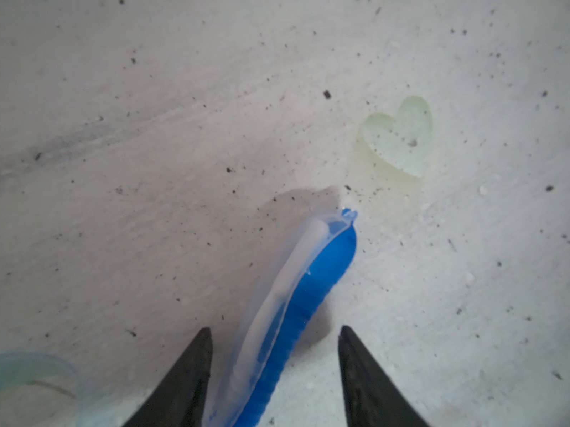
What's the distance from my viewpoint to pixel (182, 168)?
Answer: approximately 3.8in
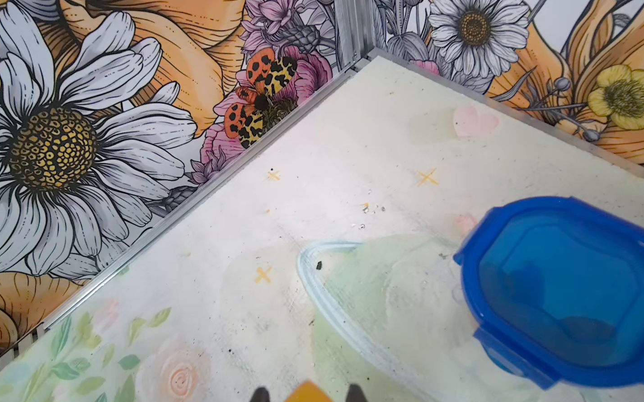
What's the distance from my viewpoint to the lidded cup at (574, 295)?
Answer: approximately 5.5in
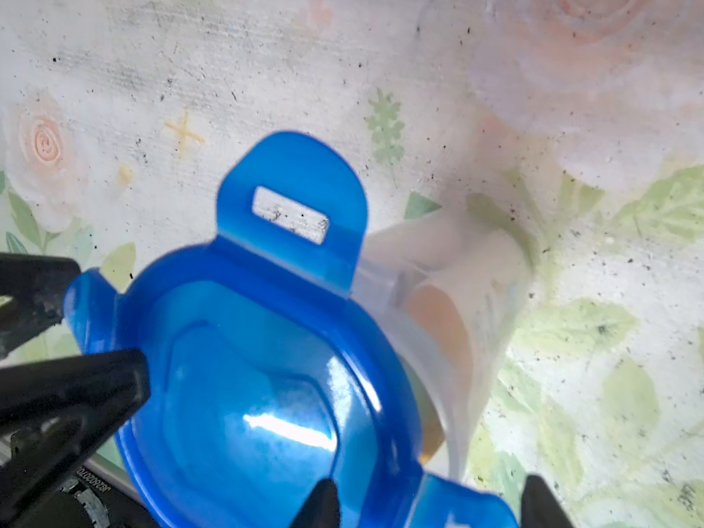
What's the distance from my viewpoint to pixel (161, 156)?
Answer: approximately 12.8in
